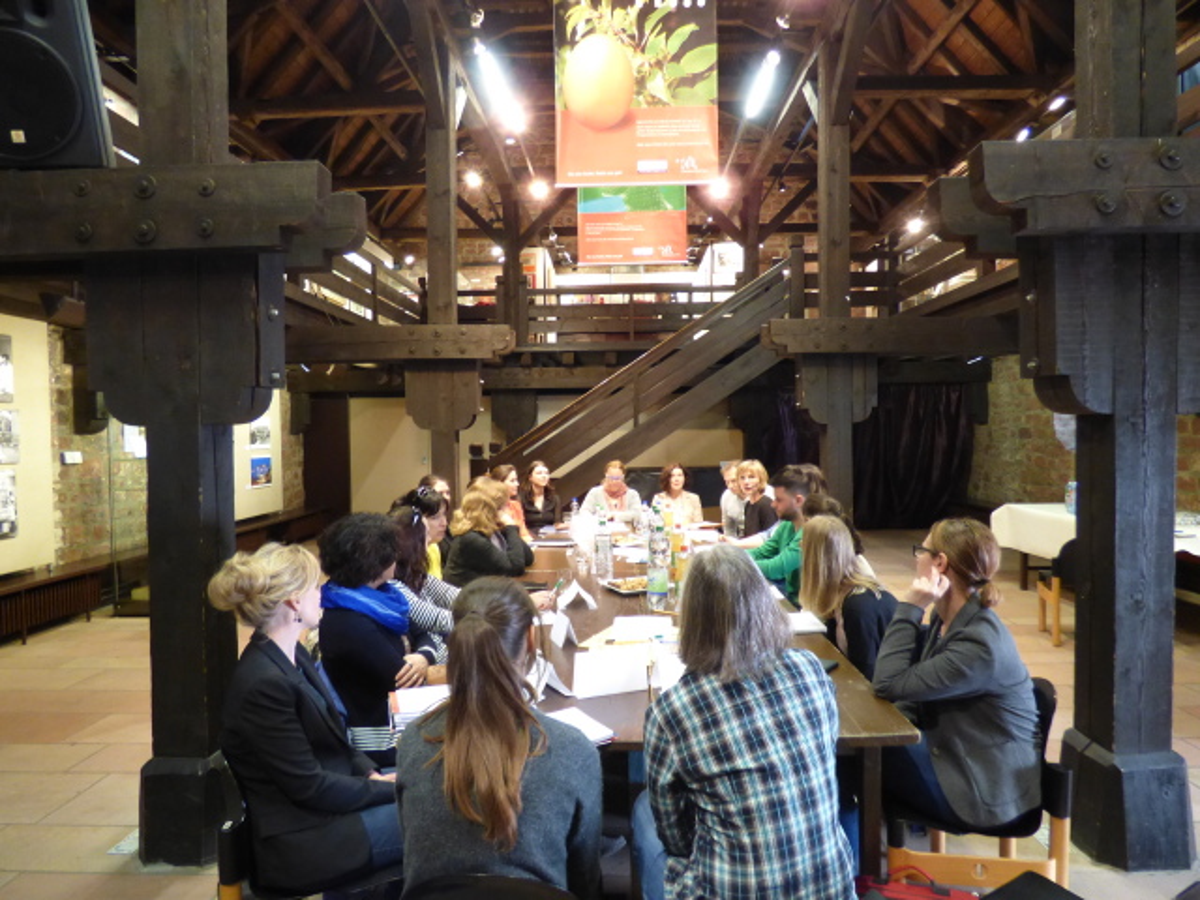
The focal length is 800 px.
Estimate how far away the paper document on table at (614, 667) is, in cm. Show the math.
Edges: (573, 672), (647, 667)
Actual size ≈ 22.1 cm
Apparent size = sqrt((647 - 573)^2 + (672 - 667)^2) = 74 px
Distance = focal length * actual size / apparent size = 800 * 22.1 / 74 = 238.9 cm
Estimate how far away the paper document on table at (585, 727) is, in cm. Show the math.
Edges: (557, 709), (611, 742)
Actual size ≈ 16.6 cm
Apparent size = sqrt((611 - 557)^2 + (742 - 709)^2) = 63 px
Distance = focal length * actual size / apparent size = 800 * 16.6 / 63 = 210.8 cm
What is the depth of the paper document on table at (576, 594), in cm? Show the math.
Edges: (556, 606), (597, 606)
Actual size ≈ 17.8 cm
Apparent size = 597 - 556 = 41 px
Distance = focal length * actual size / apparent size = 800 * 17.8 / 41 = 347.3 cm
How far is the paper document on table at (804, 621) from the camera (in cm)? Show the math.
Edges: (789, 625), (824, 623)
Actual size ≈ 13.1 cm
Apparent size = sqrt((824 - 789)^2 + (625 - 623)^2) = 35 px
Distance = focal length * actual size / apparent size = 800 * 13.1 / 35 = 299.4 cm
